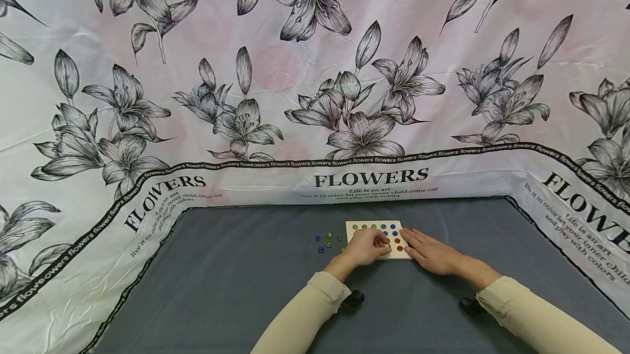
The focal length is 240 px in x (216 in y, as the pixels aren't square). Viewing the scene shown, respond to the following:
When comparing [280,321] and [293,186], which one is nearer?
[280,321]

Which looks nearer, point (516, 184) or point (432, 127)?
point (432, 127)

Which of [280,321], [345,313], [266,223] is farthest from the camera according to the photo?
[266,223]

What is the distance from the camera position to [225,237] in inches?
26.96

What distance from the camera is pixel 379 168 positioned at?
2.051 feet

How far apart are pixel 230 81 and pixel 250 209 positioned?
0.43m

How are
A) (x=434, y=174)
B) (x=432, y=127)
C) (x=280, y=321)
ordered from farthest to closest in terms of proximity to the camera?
(x=434, y=174) > (x=432, y=127) > (x=280, y=321)

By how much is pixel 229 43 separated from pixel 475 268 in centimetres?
67.7

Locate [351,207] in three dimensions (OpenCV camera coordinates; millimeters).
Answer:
(128, 102, 745)

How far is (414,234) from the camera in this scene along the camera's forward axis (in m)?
0.62

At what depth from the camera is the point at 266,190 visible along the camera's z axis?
0.70 meters

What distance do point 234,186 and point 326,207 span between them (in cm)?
29.0

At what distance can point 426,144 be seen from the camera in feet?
1.92

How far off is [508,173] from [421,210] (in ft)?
0.84

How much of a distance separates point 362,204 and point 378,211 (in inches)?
1.99

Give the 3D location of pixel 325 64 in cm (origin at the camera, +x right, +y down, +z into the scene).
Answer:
(3.2, -25.6, 49.0)

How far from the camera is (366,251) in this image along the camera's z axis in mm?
498

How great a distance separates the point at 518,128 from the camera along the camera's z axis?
591 mm

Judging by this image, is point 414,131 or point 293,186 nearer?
point 414,131

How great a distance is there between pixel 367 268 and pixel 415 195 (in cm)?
27.5

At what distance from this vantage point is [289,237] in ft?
2.19

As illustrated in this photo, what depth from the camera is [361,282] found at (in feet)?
1.77

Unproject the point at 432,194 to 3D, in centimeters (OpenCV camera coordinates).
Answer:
(35.3, 5.4, 68.8)
